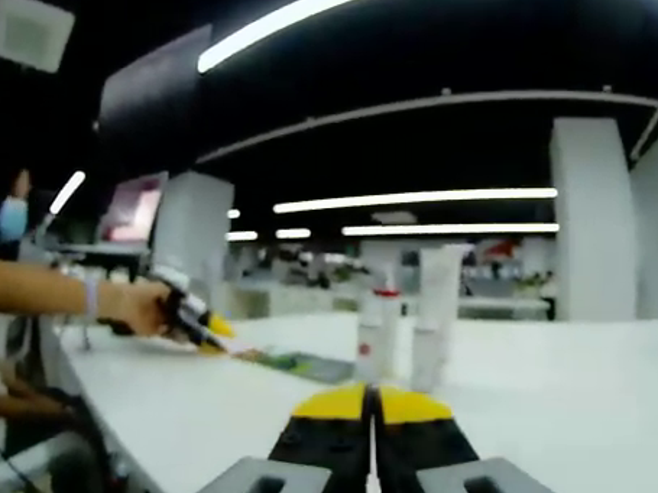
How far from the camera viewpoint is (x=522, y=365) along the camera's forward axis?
0.419m

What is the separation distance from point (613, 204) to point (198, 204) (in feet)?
17.809

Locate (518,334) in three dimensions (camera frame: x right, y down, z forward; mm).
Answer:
(528, 253, 724)

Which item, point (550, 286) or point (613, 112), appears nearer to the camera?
point (613, 112)

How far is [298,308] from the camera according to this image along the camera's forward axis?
10.447 feet

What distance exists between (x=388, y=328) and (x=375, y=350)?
0.193ft

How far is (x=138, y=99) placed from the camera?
0.820 meters

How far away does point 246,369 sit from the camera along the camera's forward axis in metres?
0.424

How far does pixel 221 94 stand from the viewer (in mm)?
3133

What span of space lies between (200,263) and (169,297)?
14.449 ft

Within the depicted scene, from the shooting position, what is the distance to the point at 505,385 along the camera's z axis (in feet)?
1.096

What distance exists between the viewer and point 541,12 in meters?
1.338

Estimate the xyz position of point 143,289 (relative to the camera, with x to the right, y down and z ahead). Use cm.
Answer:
(-31.1, 6.8, 44.2)

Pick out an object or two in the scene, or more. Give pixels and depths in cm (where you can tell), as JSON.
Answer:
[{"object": "white table", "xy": [613, 398], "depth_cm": 20.7}, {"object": "tall white tube", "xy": [437, 314]}, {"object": "shorter white bottle", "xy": [382, 328], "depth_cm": 38.1}]

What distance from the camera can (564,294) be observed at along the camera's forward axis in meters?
2.157

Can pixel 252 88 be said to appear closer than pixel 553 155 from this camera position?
No

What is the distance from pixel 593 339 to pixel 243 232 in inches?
218.06

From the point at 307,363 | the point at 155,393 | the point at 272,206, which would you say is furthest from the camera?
the point at 272,206
